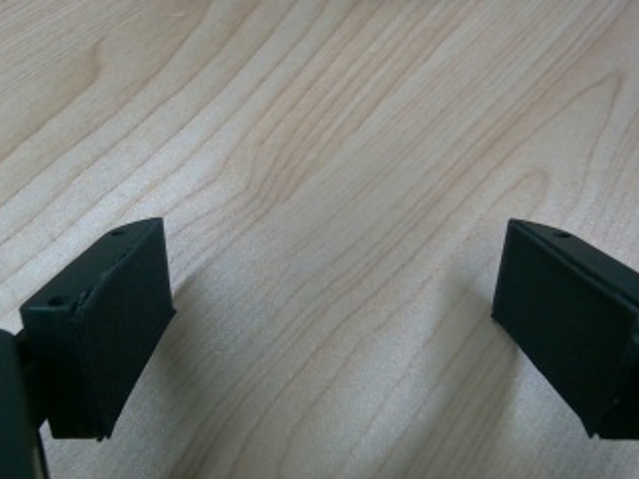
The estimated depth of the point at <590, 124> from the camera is 0.13 m.
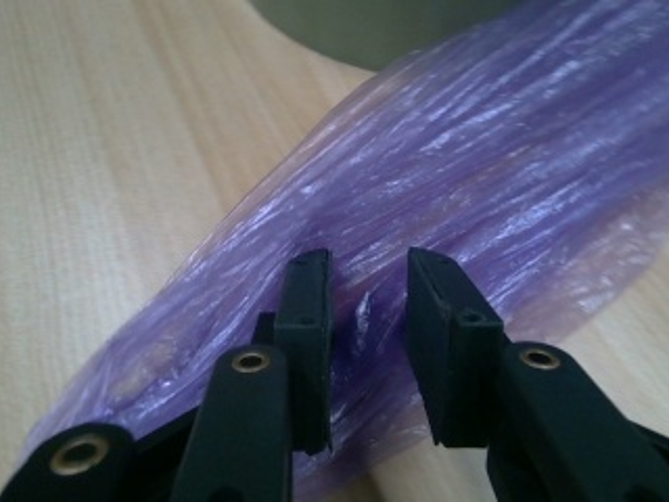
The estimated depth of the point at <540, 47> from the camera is 0.16 m.
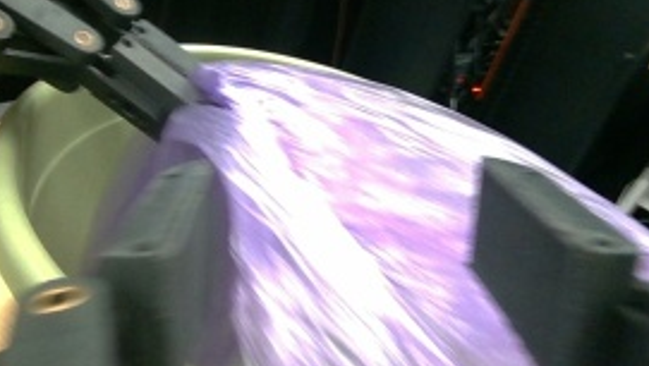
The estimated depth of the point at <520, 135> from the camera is 1.92 m.
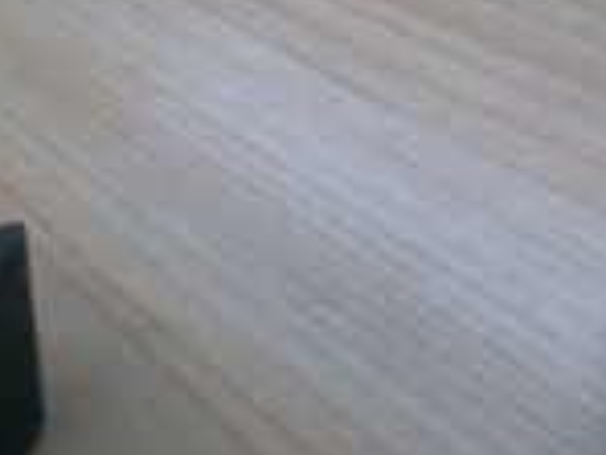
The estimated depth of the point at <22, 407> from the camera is 0.09 m.
